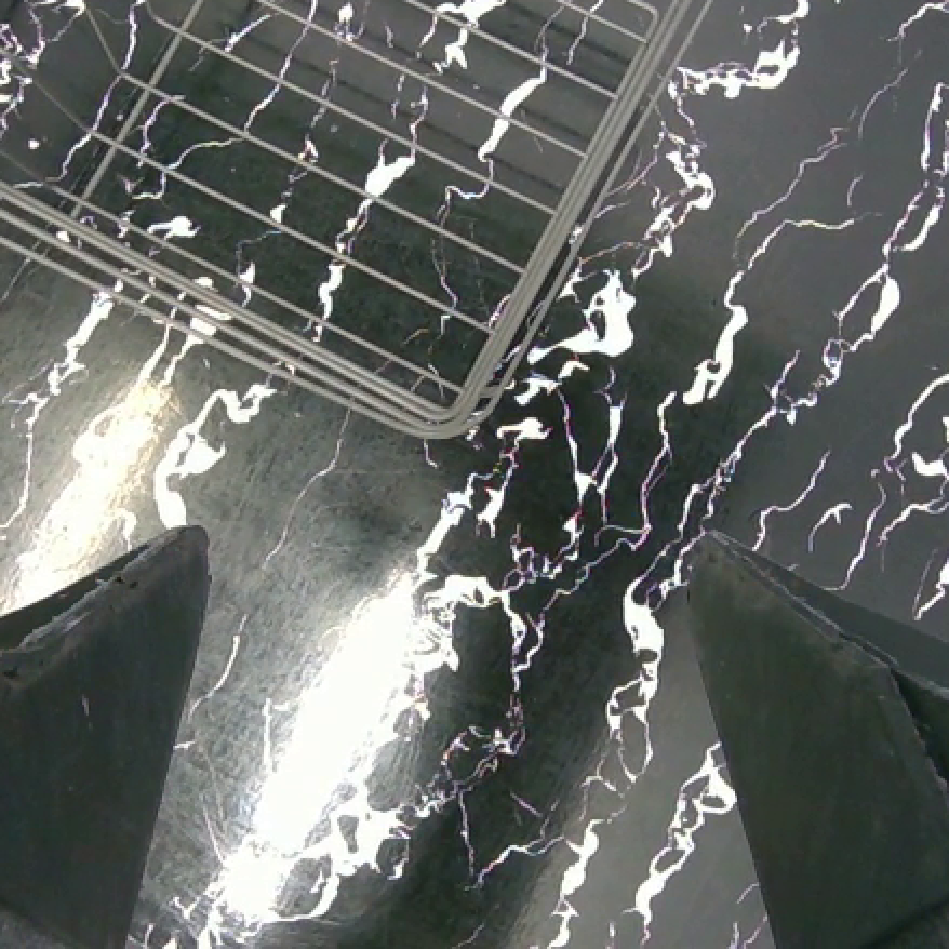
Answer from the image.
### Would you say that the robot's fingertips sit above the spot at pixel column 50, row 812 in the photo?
Yes

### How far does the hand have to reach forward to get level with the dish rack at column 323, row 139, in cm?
28.6 centimetres

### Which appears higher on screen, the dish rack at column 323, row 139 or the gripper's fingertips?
The dish rack at column 323, row 139

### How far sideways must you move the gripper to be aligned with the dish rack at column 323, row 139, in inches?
Left by 2.2 inches

